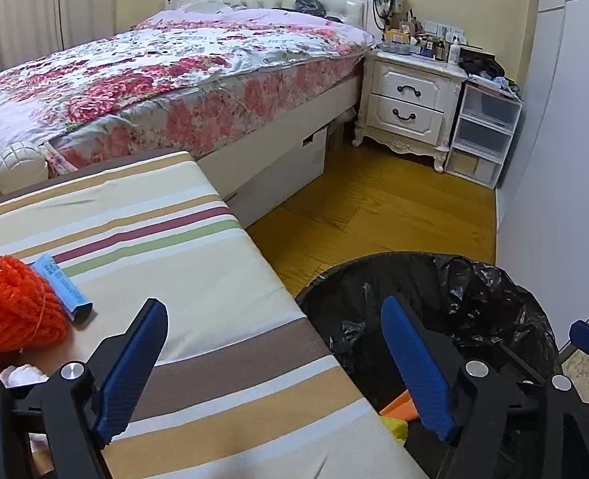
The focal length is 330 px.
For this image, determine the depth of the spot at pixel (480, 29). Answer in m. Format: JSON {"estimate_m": 1.40}
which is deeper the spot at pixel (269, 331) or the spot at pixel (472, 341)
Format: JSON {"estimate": "spot at pixel (472, 341)"}
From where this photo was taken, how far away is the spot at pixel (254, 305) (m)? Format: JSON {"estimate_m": 0.20}
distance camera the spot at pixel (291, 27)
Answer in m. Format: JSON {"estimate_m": 1.35}
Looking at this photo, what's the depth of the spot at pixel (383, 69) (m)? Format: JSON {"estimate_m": 1.46}
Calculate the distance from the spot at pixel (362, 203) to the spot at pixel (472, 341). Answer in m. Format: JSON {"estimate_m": 1.09}
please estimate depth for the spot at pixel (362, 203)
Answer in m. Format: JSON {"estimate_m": 1.39}
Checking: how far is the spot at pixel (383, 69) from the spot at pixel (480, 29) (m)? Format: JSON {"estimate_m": 0.74}
